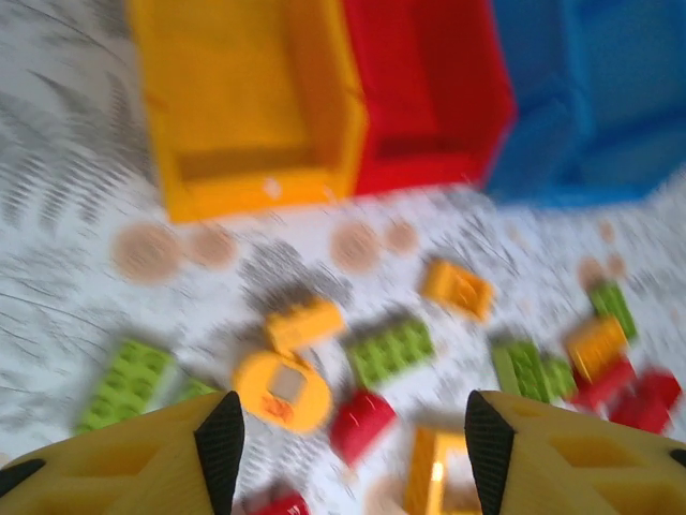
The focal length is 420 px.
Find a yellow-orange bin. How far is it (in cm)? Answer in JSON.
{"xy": [253, 90], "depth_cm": 30.5}
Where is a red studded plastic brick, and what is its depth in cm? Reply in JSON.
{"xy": [362, 417], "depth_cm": 28.3}
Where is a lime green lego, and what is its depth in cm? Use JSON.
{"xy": [384, 354], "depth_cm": 30.4}
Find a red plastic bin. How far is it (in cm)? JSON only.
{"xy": [440, 99], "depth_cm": 35.3}
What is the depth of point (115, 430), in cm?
7.2
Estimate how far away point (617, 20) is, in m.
0.39
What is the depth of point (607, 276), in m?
0.43
